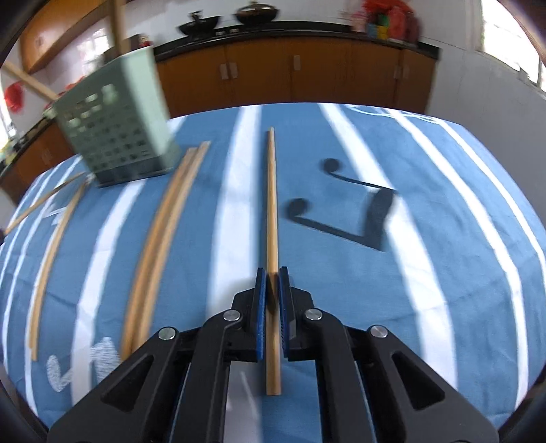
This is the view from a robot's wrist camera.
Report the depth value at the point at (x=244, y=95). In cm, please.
Approximately 116.1 centimeters.
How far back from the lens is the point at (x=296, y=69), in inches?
Roughly 41.0 inches from the viewpoint.
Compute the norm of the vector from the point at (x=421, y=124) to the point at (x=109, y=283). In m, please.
Straight line: 0.484 meters.
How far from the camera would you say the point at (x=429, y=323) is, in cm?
Its depth is about 9.7 centimeters.
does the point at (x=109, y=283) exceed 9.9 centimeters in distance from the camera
Yes
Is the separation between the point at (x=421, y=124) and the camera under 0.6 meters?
Yes
